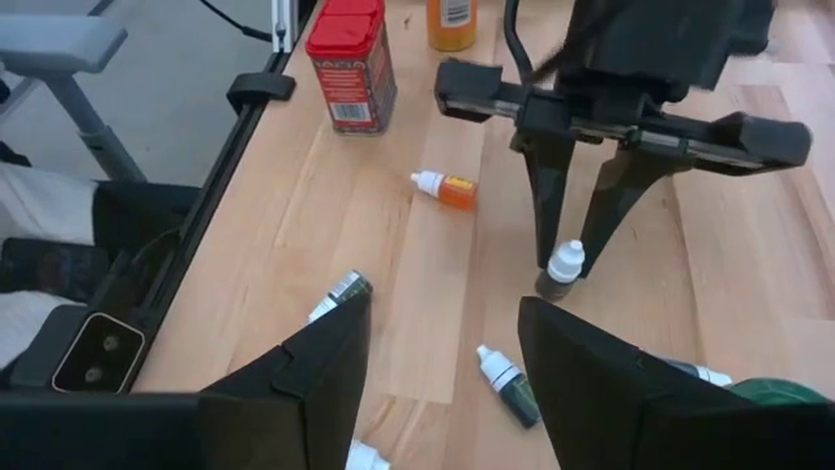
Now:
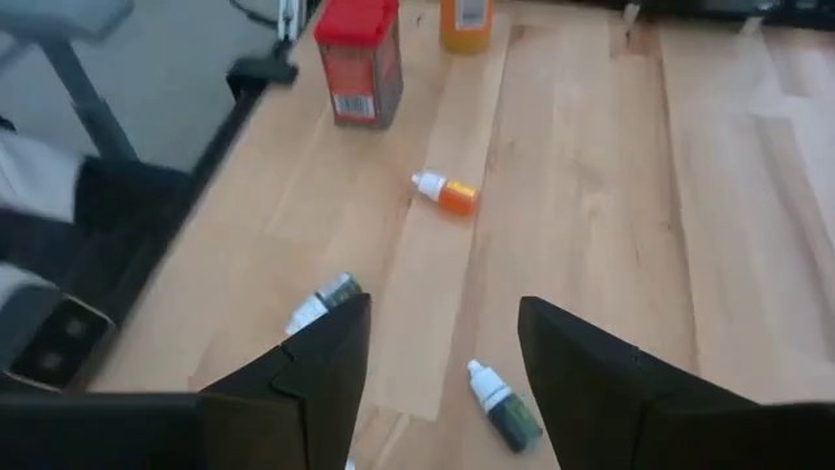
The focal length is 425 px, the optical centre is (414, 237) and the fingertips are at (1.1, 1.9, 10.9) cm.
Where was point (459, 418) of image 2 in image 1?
[473, 400]
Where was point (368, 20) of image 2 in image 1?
[356, 29]
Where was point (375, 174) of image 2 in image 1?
[375, 175]
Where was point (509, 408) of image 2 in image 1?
[519, 387]
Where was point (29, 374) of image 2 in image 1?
[68, 386]
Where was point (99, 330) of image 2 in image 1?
[135, 345]
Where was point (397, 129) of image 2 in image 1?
[394, 131]
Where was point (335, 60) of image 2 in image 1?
[329, 71]
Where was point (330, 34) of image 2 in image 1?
[322, 47]
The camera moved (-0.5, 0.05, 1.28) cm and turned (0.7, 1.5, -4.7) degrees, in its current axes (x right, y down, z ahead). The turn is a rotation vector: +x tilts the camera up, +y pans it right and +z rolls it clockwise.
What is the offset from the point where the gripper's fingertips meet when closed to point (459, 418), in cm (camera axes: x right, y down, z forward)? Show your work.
In image 1: (473, 400)
Lens distortion: small
With the camera's turn undone = (473, 400) rotated by (-0.7, -1.5, 4.7) degrees = (448, 409)
Disparity in x = 448 − 459 = -11 px
Pixels from centre = 448 − 414 = 34 px
Depth = (focal length × move right − pixels from centre × move ahead) ÷ disparity = (425 × (-0.5) − 34 × 1.28) ÷ (-11) = (-212.5 − 43.52) ÷ (-11) = -256.02 ÷ (-11) = 23.3 cm
Right of the camera = (x − centre x) × depth ÷ focal length = (459 − 414) × 23.3 ÷ 425 = 2.5 cm
Down from the camera = (y − centre y) × depth ÷ focal length = (418 − 237) × 23.3 ÷ 425 = 9.9 cm
Offset = (right, down, depth) − fingertips = (2.5, 9.9, 23.3) − (1.1, 1.9, 10.9) = (1.4, 8.0, 12.4) cm
Between the fingers? no
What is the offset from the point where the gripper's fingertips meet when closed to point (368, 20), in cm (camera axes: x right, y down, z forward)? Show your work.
In image 1: (356, 29)
Lens distortion: small
With the camera's turn undone = (356, 29) rotated by (-0.7, -1.5, 4.7) degrees = (362, 30)
Disparity in y = 30 − 20 = 10 px
Pixels from centre = 30 − 237 = -207 px
Depth = (focal length × move down − pixels from centre × move ahead) ÷ disparity = (425 × 0.05 − (-207) × 1.28) ÷ 10 = (21.25 − (-264.96)) ÷ 10 = 286.21 ÷ 10 = 28.6 cm
Right of the camera = (x − centre x) × depth ÷ focal length = (368 − 414) × 28.6 ÷ 425 = -3.1 cm
Down from the camera = (y − centre y) × depth ÷ focal length = (20 − 237) × 28.6 ÷ 425 = -14.6 cm
Offset = (right, down, depth) − fingertips = (-3.1, -14.6, 28.6) − (1.1, 1.9, 10.9) = (-4.2, -16.5, 17.7) cm
Between the fingers? no
